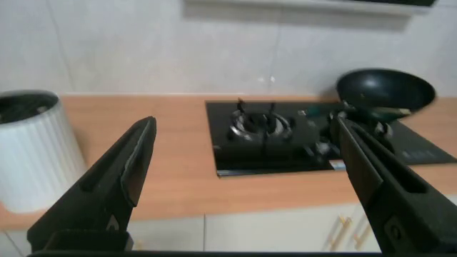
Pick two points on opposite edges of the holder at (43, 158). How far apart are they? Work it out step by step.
Actual size ≈ 22.9 cm
Opposite edges: (43, 91), (43, 208)
Apparent size = 208 - 91 = 117 px
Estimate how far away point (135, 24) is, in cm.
78.9
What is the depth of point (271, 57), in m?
0.923
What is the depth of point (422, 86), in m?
0.802
